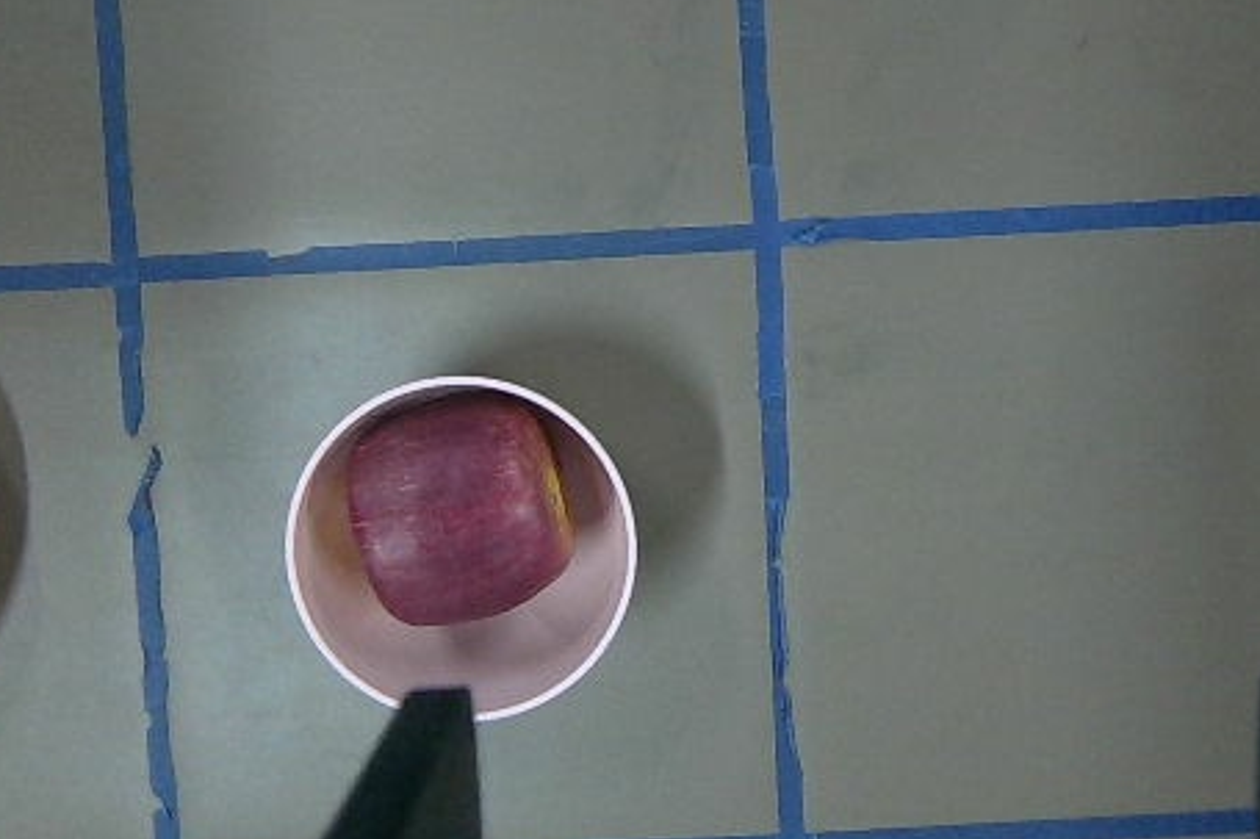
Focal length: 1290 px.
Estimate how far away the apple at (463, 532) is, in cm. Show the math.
True size ≈ 7.8 cm
Edge pixels: (430, 401), (484, 616)
Apparent size = √((484 - 430)² + (616 - 401)²) = 222 px
Distance from the camera = focal length × true size / apparent size = 1290 × 7.8 / 222 = 45.3 cm
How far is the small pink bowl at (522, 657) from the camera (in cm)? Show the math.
True size ≈ 12.1 cm
Edge pixels: (290, 519), (633, 570)
Apparent size = √((633 - 290)² + (570 - 519)²) = 347 px
Distance from the camera = focal length × true size / apparent size = 1290 × 12.1 / 347 = 45.0 cm
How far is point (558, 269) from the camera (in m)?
0.489
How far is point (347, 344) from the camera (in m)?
0.491
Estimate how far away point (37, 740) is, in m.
0.498
